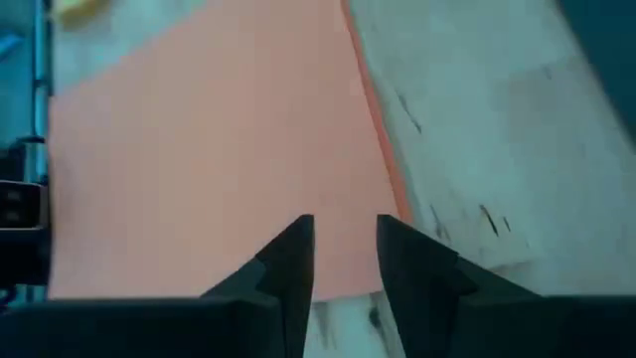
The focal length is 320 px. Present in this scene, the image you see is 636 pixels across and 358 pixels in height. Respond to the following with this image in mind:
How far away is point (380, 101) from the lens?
180 millimetres

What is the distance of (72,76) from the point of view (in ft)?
1.054

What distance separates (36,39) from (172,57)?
218mm

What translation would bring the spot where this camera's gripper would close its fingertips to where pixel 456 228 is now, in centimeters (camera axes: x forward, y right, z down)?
(4.5, 5.6, 0.5)

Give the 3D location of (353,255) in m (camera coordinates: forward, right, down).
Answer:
(0.173, 0.019, 0.040)

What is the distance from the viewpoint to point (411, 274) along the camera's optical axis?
0.077 m

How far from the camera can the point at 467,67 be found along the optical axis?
16.3cm

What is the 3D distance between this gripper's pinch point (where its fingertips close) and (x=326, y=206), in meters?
0.075

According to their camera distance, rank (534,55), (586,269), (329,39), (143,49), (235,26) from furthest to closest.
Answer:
(143,49), (235,26), (329,39), (534,55), (586,269)

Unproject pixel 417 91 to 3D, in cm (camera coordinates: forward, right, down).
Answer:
(17.2, 5.4, -4.7)

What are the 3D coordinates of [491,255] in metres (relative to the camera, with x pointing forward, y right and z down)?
(0.146, 0.079, 0.034)

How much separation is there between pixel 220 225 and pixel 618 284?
8.01 inches

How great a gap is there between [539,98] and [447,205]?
6.4cm

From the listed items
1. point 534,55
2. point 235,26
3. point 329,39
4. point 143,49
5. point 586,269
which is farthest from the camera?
point 143,49

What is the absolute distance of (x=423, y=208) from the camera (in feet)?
0.530

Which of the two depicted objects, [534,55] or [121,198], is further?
[121,198]

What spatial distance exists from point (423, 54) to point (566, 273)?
0.406 ft

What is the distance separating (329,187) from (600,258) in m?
0.125

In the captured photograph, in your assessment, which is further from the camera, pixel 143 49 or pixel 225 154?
pixel 143 49

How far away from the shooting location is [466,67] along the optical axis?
163 mm

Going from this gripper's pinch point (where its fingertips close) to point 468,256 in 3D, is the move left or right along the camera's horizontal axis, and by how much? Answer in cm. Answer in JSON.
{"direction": "right", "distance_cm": 6.0}

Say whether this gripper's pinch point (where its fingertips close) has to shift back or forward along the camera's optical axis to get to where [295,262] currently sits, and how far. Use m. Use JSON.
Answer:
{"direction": "back", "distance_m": 0.038}

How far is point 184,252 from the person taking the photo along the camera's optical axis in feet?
0.732

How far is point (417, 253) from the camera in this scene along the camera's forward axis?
0.248ft

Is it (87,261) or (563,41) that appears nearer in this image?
(563,41)

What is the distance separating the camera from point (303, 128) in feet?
0.649

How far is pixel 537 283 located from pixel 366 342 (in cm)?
8.4
